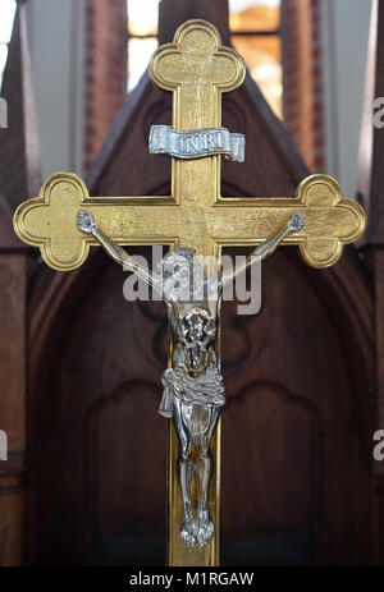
1. Hey, which is nearer the camera, pixel (23,100) or the silver figure of jesus?
The silver figure of jesus.
2. what depth is the cross upright shaft near (191,209) at
77.4 centimetres.
3. Estimate the camera's range to the loincloth.
72.9 centimetres.
